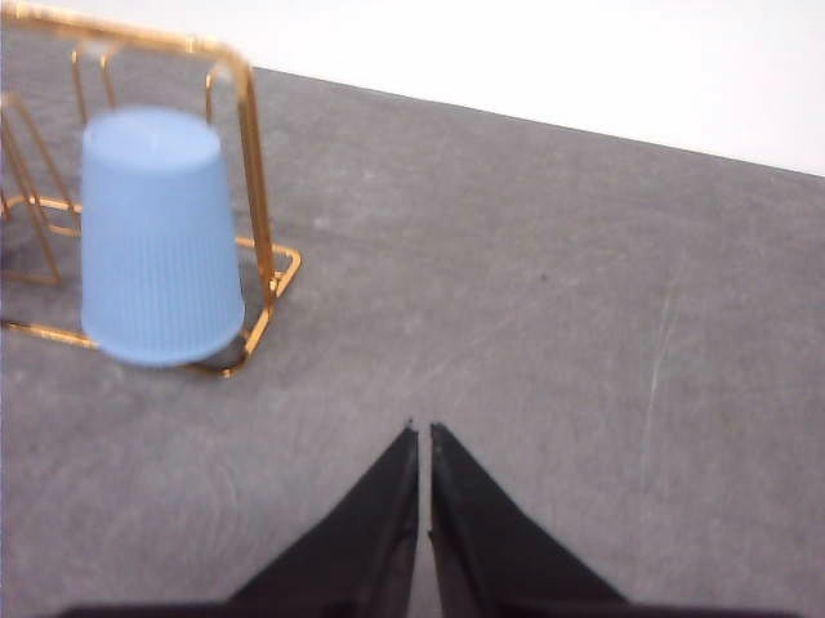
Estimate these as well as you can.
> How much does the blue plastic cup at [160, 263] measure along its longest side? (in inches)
5.0 inches
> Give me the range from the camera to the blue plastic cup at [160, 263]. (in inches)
10.5 inches
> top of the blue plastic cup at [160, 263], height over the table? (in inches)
5.8 inches
